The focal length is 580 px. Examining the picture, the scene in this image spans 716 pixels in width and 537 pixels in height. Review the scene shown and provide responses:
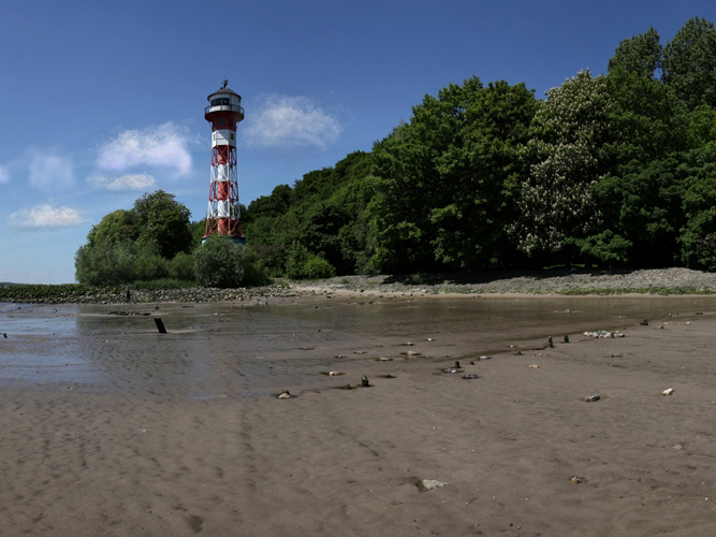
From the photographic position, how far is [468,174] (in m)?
46.0

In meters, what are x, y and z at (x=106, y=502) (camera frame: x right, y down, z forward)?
(-2.15, 1.99, 4.76)

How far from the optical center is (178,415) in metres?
7.67

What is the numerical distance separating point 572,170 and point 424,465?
42028 mm

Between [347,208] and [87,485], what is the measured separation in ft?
215

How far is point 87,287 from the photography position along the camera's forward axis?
187 ft

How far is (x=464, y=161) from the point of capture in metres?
45.0

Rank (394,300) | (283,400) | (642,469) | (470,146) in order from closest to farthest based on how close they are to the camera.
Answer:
(642,469) < (283,400) < (394,300) < (470,146)

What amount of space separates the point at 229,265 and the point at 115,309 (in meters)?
21.1

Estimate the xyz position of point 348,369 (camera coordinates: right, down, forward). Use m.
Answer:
(-0.21, 1.94, 11.14)

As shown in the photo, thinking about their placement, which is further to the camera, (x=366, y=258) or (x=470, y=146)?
(x=366, y=258)

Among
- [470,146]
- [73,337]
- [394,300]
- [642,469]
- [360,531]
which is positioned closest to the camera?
[360,531]

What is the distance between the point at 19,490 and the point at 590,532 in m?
4.73

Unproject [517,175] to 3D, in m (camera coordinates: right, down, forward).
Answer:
(11.84, -6.98, 45.28)

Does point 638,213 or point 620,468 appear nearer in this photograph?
point 620,468

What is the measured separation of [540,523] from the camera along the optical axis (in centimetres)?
444

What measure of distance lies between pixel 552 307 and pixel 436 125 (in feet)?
80.0

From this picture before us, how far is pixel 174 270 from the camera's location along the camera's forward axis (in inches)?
2342

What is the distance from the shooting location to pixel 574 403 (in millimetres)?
8058

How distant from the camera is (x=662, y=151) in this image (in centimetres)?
4771

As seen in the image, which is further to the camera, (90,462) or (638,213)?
(638,213)

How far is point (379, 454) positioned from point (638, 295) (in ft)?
112

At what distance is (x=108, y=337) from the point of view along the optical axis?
1753cm
